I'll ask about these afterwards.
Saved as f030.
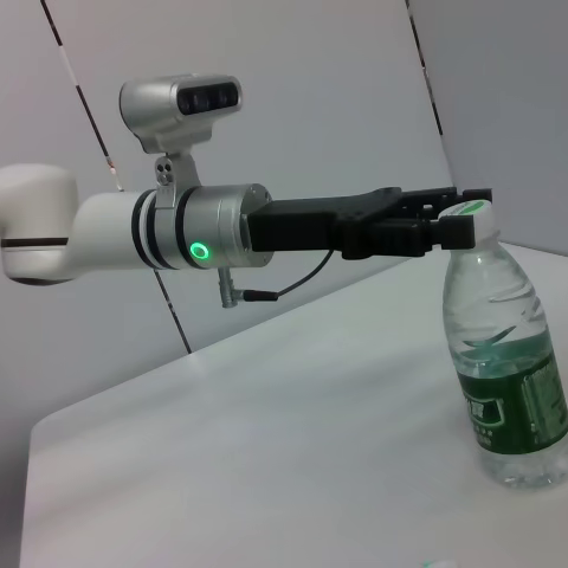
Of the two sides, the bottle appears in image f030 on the right.
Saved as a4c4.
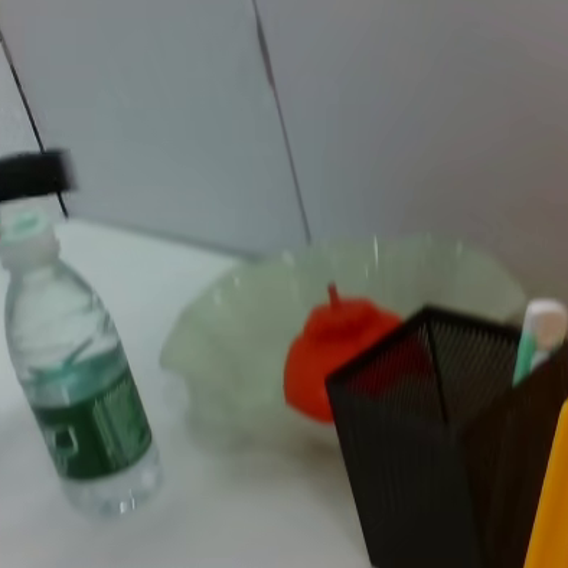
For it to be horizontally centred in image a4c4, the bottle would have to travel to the right.
